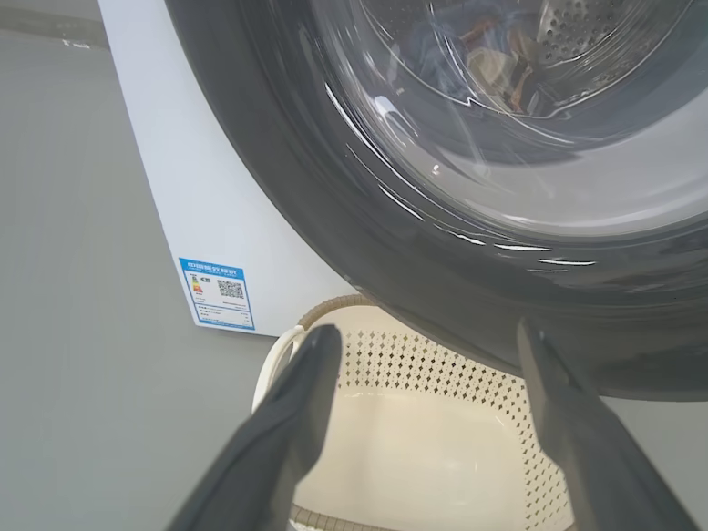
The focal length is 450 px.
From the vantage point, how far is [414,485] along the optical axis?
46.8 centimetres

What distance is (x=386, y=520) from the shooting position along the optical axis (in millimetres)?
443

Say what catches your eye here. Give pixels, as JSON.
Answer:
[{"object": "clothes", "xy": [488, 52]}]

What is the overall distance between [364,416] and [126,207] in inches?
19.50

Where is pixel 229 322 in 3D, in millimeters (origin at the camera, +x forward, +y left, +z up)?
(563, 142, -67)

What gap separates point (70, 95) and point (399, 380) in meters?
0.889

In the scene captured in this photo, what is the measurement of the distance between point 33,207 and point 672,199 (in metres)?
0.836

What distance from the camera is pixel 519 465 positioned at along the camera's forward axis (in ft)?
1.532

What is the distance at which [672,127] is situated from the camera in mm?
311

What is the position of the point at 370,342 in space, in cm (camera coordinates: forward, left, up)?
(49.3, -1.9, -8.3)

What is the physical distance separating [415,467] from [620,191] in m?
0.349

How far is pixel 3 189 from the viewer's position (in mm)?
760

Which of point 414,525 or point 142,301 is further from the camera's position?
point 142,301

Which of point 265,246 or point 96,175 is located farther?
point 96,175

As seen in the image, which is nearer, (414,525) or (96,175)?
(414,525)

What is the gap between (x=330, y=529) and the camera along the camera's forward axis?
0.340 m

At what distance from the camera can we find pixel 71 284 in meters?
0.640

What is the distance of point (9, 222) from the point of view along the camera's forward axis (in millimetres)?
713
